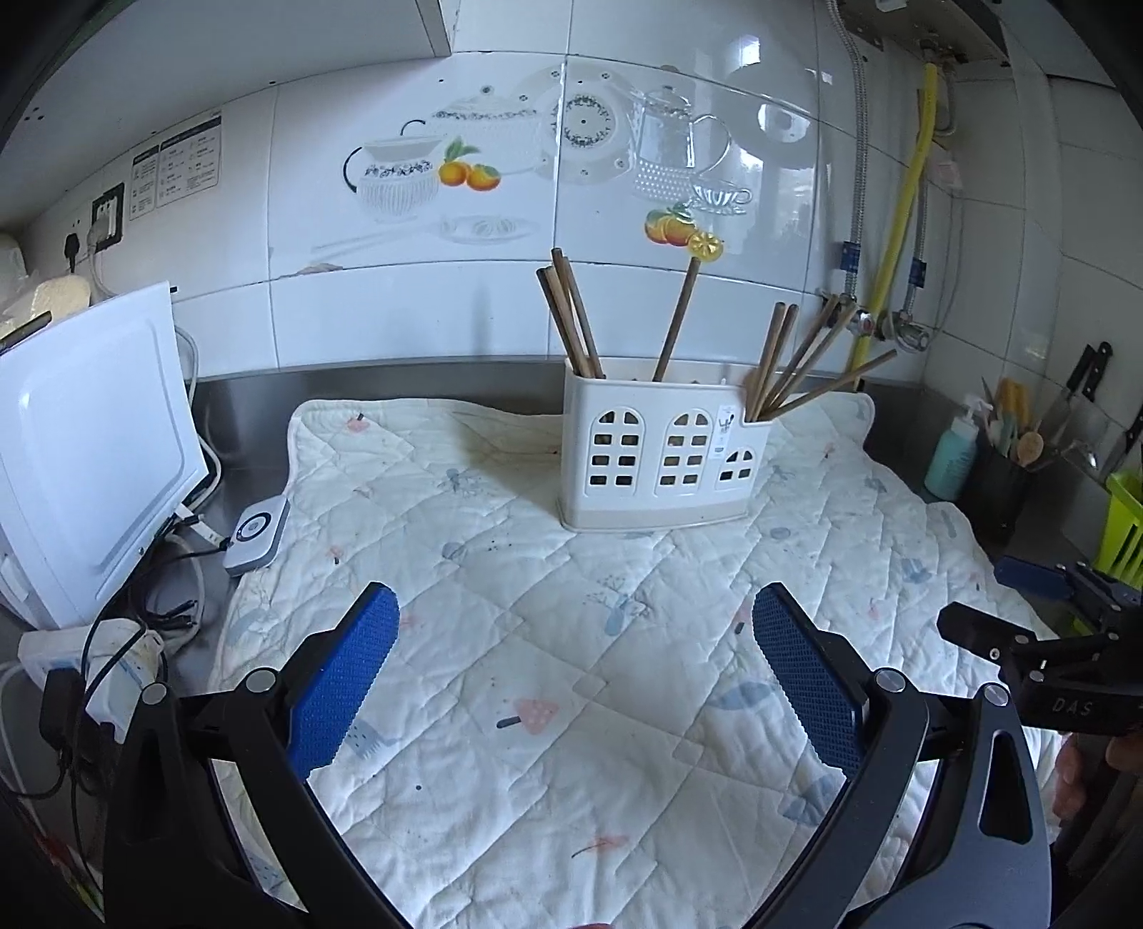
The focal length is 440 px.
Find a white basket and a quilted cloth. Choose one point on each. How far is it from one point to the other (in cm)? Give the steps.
White basket: pixel (652, 456), depth ≈ 36.4 cm
Quilted cloth: pixel (577, 739), depth ≈ 21.6 cm
Gap in the image plane ≈ 17.5 cm
Depth gap = 36.4 - 21.6 = 14.8 cm
Total distance = √(gap in the image plane² + depth gap²) = √(17.5² + 14.8²) = 22.9 cm
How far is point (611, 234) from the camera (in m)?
0.43
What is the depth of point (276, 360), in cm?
42.7
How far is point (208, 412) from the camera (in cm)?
41.9
